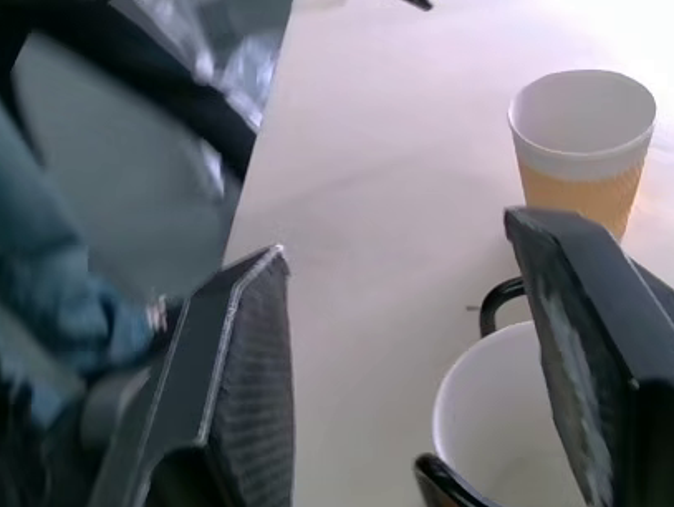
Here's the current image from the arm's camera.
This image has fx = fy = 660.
Operator: Going by depth from the camera, is pixel 466,492 the nearer one relative to pixel 656,315? Answer in JSON.
Robot: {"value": false}
Operator: Going by depth from the camera, is pixel 282,184 the nearer one relative to pixel 204,375? Answer in JSON.
Robot: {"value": false}
Operator: Going by depth from the camera, is pixel 610,275 the nearer one relative to pixel 100,52? Answer in JSON.
Robot: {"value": true}
Operator: In the actual world, pixel 282,184 is how far from pixel 204,375? I need it in centimeters. Answer in JSON.
Robot: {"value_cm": 41.8}
